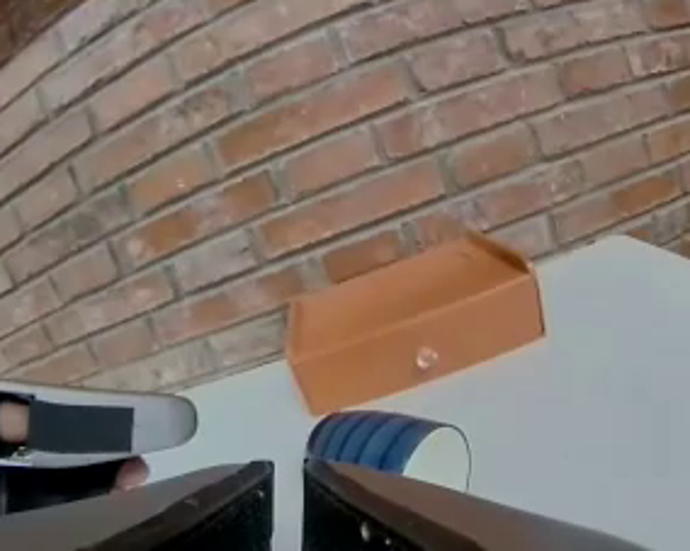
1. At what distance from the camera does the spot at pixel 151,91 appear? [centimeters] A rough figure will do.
37 centimeters
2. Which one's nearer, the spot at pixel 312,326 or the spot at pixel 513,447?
the spot at pixel 513,447
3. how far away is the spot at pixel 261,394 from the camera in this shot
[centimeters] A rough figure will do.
43 centimeters
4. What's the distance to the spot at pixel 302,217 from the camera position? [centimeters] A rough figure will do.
43 centimeters
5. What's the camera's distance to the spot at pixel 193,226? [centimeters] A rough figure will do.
43 centimeters
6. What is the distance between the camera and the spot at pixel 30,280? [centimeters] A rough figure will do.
42 centimeters
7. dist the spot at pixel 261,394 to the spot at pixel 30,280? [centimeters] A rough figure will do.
39 centimeters
